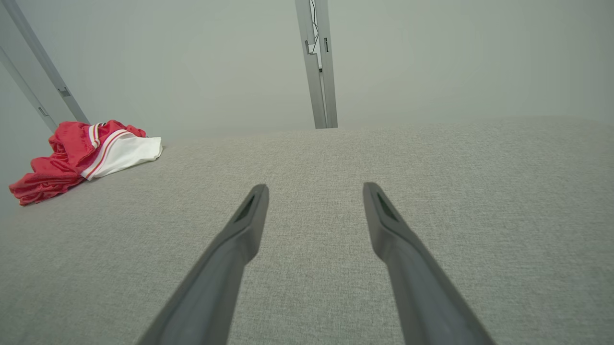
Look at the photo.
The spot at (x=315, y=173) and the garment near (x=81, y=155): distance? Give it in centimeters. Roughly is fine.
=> 45 centimeters
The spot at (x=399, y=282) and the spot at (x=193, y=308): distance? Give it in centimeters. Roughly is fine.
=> 6 centimeters
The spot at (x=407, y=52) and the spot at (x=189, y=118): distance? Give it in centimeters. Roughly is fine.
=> 74 centimeters
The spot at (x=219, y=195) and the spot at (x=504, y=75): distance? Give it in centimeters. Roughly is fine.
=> 73 centimeters
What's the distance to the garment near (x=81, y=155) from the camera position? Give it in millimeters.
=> 424 millimeters
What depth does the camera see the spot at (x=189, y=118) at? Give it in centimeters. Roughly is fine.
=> 85 centimeters
